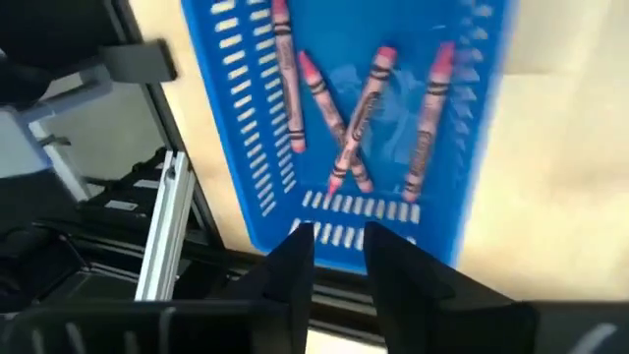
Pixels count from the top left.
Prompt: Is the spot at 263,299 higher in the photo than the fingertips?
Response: No.

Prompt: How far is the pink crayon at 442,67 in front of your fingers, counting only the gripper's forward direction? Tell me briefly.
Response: 62 millimeters in the pointing direction.

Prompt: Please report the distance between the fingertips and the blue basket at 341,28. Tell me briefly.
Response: Around 107 millimeters, I'd say.

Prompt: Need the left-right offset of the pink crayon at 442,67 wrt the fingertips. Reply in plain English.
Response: 50 millimeters right to line up with the pink crayon at 442,67.

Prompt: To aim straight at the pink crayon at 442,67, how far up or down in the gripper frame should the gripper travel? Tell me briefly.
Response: Estimate: 52 millimeters up.

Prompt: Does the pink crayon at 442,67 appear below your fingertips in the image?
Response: No.

